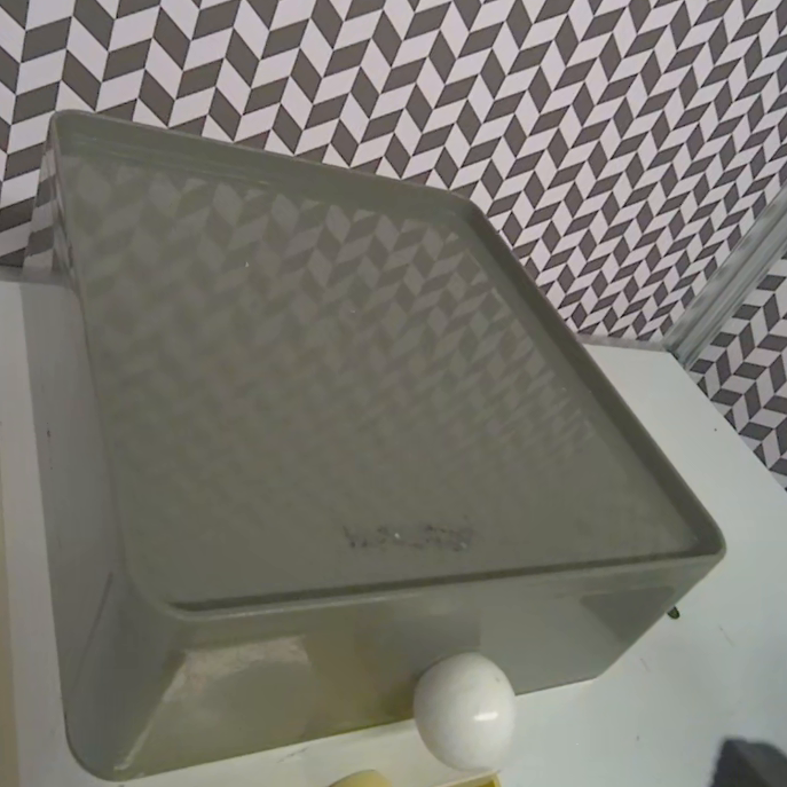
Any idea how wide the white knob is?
It measures about 2.8cm.
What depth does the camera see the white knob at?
About 21.1cm from the camera.
